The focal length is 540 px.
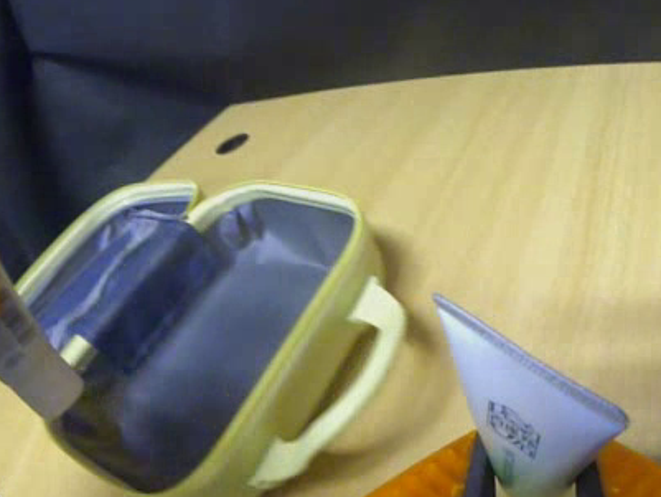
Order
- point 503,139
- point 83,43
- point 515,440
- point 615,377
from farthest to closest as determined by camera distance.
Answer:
1. point 83,43
2. point 503,139
3. point 615,377
4. point 515,440

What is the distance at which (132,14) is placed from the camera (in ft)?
2.63

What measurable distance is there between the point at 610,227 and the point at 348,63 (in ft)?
1.58

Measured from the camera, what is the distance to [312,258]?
0.48 m

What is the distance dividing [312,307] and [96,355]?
226 millimetres

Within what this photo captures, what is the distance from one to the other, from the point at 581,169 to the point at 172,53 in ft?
2.38

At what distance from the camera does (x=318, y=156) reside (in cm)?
65.8

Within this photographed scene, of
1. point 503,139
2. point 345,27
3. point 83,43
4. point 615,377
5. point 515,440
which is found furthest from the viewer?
point 83,43

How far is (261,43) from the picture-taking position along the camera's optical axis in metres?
0.74

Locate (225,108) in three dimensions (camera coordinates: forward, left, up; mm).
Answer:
(926, 204, 274)

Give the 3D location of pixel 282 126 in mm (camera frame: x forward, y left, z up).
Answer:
(783, 79, 201)

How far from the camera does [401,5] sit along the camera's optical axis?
1.934 ft

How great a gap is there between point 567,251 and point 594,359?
0.11 meters

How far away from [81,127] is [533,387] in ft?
3.63

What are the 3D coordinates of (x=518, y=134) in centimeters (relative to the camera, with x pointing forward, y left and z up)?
(50.8, -18.8, 13.3)

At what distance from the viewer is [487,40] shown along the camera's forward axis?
58.1 cm

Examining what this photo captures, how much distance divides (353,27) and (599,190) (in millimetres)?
424

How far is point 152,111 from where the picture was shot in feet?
3.19

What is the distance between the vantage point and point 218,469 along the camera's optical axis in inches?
10.96

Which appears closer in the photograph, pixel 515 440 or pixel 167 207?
pixel 515 440

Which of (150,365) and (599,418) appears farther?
(150,365)

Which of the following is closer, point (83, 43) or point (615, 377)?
point (615, 377)

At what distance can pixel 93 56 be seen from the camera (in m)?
0.95
